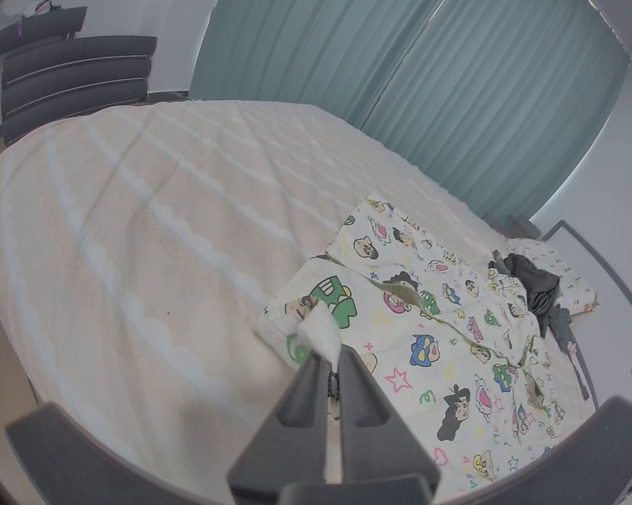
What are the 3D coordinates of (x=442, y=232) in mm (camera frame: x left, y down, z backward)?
(-349, -53, -501)

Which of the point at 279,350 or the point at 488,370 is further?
the point at 488,370

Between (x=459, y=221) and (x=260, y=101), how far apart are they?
917mm

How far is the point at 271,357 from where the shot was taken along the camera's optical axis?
0.14 meters

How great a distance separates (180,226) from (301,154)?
332 mm

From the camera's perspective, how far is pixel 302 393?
0.06 m

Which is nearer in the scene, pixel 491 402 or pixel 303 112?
pixel 491 402

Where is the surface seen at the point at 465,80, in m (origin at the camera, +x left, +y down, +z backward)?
(-0.995, -1.163, -0.880)

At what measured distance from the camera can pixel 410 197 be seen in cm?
58.1

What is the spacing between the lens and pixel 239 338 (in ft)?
0.45

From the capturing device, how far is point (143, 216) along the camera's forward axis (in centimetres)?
16.1

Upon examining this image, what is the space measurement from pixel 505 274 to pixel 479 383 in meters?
0.46

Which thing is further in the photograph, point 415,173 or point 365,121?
point 365,121

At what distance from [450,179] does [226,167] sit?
64.87 inches

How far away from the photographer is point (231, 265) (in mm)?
175

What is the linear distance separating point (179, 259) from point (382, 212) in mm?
353

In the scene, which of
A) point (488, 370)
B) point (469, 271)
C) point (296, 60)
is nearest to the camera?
point (488, 370)

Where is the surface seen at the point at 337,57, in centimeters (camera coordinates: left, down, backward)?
(-12.8, -136.5, -106.2)

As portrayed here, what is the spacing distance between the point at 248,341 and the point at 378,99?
1.60 m

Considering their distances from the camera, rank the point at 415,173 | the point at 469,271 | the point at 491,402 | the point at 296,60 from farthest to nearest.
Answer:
the point at 296,60 > the point at 415,173 > the point at 469,271 > the point at 491,402

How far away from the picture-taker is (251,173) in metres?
0.29

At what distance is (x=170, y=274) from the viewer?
14.4cm

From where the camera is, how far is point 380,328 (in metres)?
0.18
